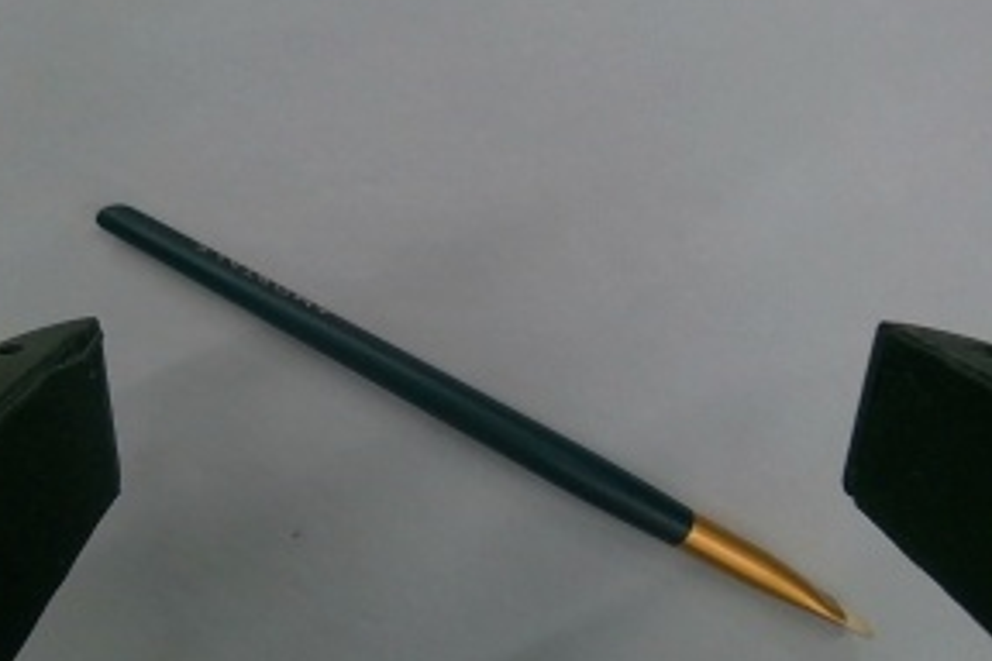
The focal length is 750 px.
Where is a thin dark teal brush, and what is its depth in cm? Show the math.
Position in the image: (432, 387)
Edge pixels: (105, 208), (861, 628)
Size in pixels = sqrt((861 - 105)^2 + (628 - 208)^2) = 865 px
True size: about 15.7 cm
Distance = focal length * true size / size in pixels = 750 * 15.7 / 865 = 13.6 cm
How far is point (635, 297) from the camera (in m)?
0.134
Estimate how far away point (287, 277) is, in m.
0.126
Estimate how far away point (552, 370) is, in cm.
13.2
